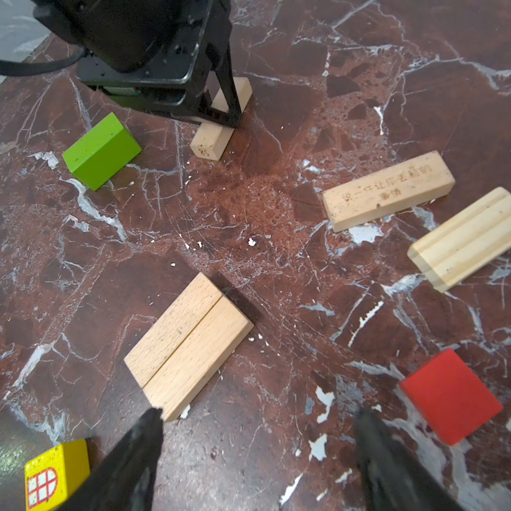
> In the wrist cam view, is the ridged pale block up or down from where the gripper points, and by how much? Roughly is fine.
About 24mm up.
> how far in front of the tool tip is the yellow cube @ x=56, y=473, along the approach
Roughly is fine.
39mm or so.
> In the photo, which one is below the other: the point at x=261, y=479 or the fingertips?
The point at x=261, y=479 appears below the fingertips in the photo.
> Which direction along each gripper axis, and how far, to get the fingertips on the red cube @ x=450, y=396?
Move the gripper 95mm right, 30mm down and 33mm forward.
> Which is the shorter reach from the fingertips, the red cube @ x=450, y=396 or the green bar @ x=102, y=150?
Pretty sure it's the red cube.
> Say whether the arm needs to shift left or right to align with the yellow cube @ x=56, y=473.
Left for the yellow cube @ x=56, y=473.
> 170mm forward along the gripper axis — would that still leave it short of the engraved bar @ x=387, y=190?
No
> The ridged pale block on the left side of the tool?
No
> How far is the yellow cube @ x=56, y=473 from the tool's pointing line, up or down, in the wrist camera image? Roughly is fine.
That's 99mm down, gripper frame.
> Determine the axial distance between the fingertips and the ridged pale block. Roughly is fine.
85mm or so.
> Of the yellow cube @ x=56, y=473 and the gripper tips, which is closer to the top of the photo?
The gripper tips are nearer the top of the photo than the yellow cube @ x=56, y=473.
